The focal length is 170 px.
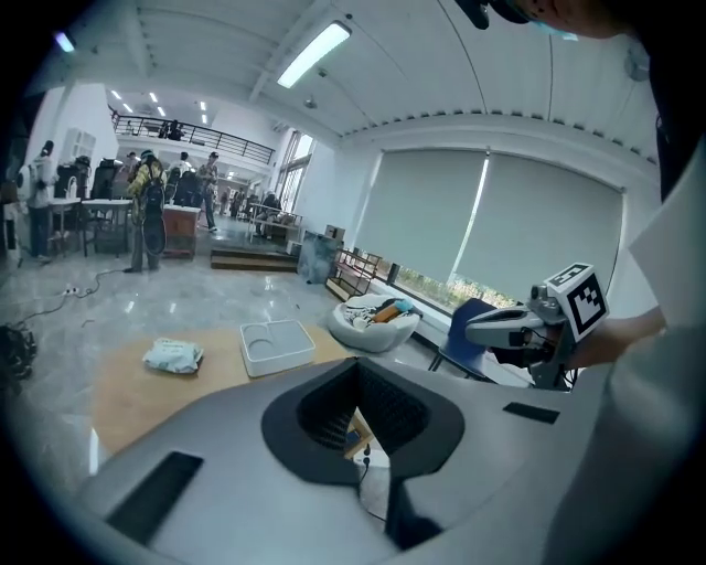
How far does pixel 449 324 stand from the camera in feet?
5.692

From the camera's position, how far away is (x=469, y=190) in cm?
166.5

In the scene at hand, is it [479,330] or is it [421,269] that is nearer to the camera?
[479,330]

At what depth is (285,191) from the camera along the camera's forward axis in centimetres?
480.8

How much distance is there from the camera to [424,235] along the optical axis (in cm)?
212.0

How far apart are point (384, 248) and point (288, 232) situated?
268.0 centimetres

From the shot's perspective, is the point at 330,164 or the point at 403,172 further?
the point at 330,164

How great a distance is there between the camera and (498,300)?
1612 mm

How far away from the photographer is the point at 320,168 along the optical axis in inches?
136.50

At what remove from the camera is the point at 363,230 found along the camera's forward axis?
2838 mm

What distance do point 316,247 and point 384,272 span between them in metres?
1.178

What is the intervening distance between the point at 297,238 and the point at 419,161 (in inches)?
112.81

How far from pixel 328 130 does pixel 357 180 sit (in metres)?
1.312

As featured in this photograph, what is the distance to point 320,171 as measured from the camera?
347.1 centimetres

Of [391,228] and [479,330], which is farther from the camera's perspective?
[391,228]

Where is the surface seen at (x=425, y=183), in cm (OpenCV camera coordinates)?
(100.5, -134.8, 204.6)

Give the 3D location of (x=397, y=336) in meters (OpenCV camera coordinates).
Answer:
(0.399, 0.510, 1.439)
